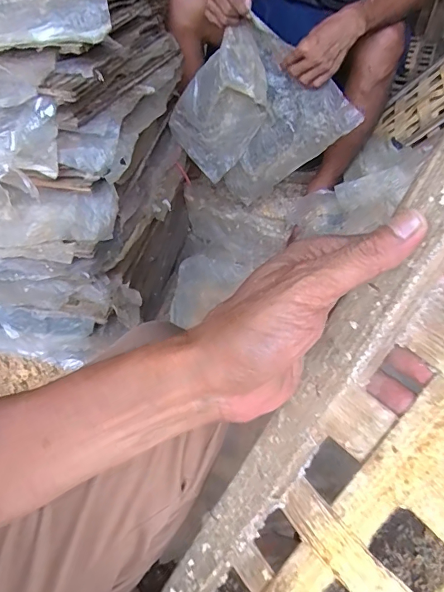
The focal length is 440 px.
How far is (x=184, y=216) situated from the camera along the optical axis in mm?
1134

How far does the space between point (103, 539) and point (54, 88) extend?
0.45m

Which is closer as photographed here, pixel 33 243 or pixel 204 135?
pixel 33 243

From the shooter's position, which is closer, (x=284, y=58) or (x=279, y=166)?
(x=284, y=58)

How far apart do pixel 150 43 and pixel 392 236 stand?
733 millimetres

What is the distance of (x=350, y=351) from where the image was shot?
0.798ft

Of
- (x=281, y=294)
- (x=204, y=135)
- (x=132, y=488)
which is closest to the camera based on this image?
(x=281, y=294)

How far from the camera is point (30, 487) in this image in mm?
270

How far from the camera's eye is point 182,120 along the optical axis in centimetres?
94.5

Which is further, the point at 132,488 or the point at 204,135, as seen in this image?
the point at 204,135

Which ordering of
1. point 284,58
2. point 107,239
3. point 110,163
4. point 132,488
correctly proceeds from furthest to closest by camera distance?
point 284,58 → point 107,239 → point 110,163 → point 132,488

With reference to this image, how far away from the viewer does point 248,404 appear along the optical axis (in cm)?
23.9

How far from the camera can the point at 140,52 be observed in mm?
711

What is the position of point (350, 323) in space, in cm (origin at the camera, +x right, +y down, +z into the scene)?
(7.1, 1.5, 24.4)

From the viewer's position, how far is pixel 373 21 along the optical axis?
767 mm

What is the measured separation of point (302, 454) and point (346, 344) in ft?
0.26

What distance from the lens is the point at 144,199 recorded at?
0.80 meters

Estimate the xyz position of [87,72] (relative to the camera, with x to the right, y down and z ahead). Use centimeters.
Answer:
(-15.9, -26.6, 52.2)

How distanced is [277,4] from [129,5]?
21.44 inches

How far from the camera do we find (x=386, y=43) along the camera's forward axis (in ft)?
2.76

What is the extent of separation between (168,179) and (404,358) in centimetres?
75.0

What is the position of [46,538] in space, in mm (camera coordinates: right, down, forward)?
(-122, 168, 306)

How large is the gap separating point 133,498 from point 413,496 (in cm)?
18.2
